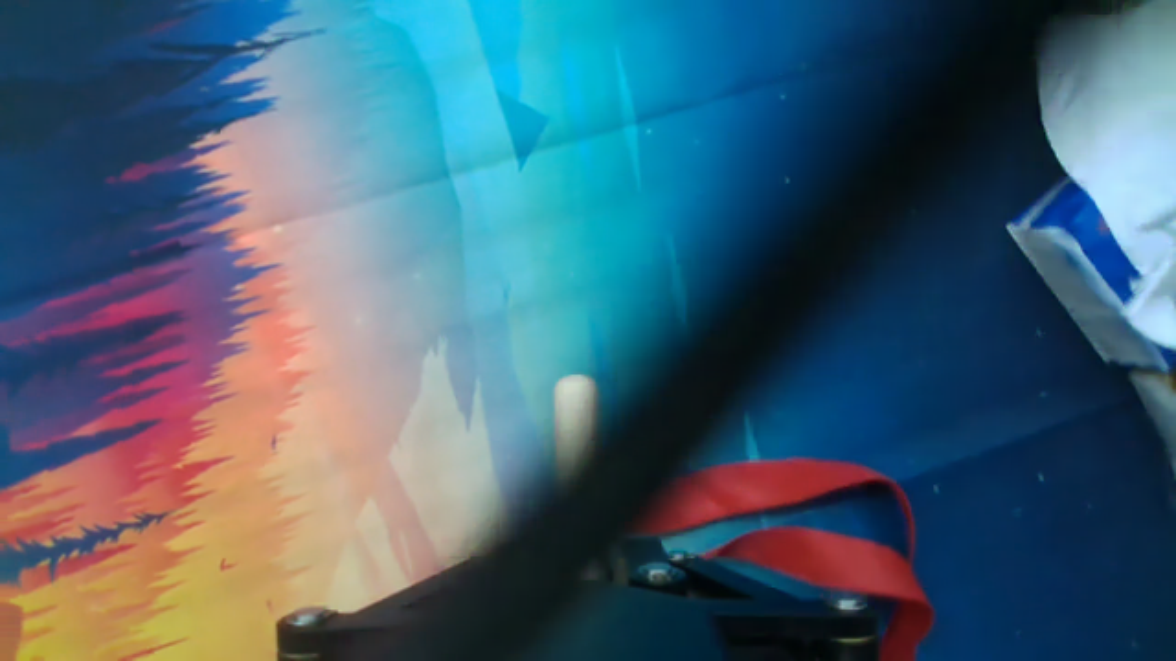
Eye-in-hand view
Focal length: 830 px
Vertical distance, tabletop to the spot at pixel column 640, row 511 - 0 mm
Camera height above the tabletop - 399 mm
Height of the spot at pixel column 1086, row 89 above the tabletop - 18 mm
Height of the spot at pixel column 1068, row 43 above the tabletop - 16 mm
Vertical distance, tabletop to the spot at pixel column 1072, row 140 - 22 mm
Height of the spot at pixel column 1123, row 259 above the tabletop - 48 mm
